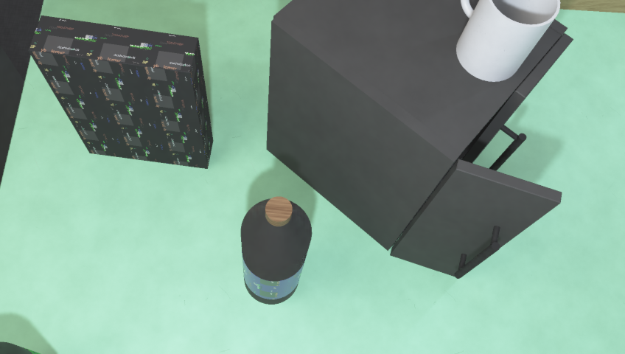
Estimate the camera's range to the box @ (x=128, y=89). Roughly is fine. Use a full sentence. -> The range from the camera to the box @ (x=128, y=89) is 30 inches.
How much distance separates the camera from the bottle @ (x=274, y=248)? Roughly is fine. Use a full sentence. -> Looking through the camera, the bottle @ (x=274, y=248) is about 26 inches away.
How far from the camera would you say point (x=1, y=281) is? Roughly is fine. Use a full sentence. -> Point (x=1, y=281) lies at roughly 35 inches from the camera.
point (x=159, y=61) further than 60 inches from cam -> No
